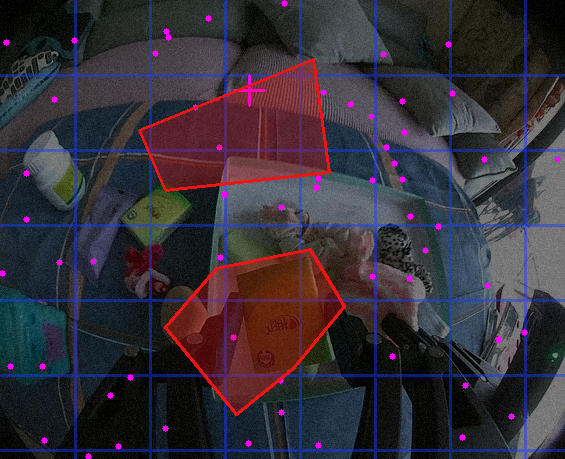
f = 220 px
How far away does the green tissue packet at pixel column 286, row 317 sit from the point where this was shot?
11.3 cm
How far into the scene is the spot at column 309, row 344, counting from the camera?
10.6 cm
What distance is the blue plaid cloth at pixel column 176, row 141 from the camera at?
24.1 cm
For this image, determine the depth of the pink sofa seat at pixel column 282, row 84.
38.0 cm
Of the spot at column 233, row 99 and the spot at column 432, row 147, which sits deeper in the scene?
the spot at column 432, row 147
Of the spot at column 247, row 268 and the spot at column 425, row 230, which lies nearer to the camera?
the spot at column 247, row 268
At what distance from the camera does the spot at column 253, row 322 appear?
11.7 cm
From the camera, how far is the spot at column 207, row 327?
8.7 cm
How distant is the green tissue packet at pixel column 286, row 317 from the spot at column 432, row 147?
64.0 cm
